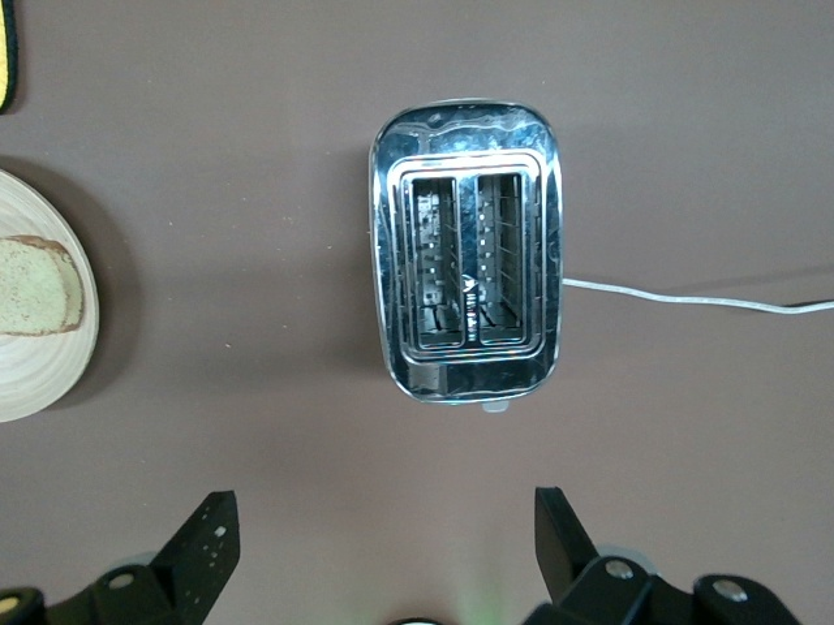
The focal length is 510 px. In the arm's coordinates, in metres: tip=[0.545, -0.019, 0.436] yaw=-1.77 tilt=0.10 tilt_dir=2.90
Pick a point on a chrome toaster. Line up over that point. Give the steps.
Chrome toaster: at (465, 287)
Going straight down, the gripper lands at: (405, 316)
Offset right in the picture ≈ 0.051 m
Offset up in the picture ≈ 0.026 m
Picture right, in the arm's axes = (cos(yaw), sin(yaw)) = (cos(-1.77), sin(-1.77)) = (-0.198, -0.980)
Picture up, in the arm's axes = (-sin(yaw), cos(yaw)) = (0.980, -0.198)
Move = offset right × picture right + offset up × picture up = 0.051 × (-0.198, -0.980) + 0.026 × (0.980, -0.198) = (0.015, -0.055) m
Goal = tip + move = (0.545, -0.019) + (0.015, -0.055) = (0.560, -0.074) m
Distance to move = √(0.015² + (-0.055)²) = 0.057 m
Lined up before moving (within 0.02 m)? 0.057 ≥ 0.02, so no
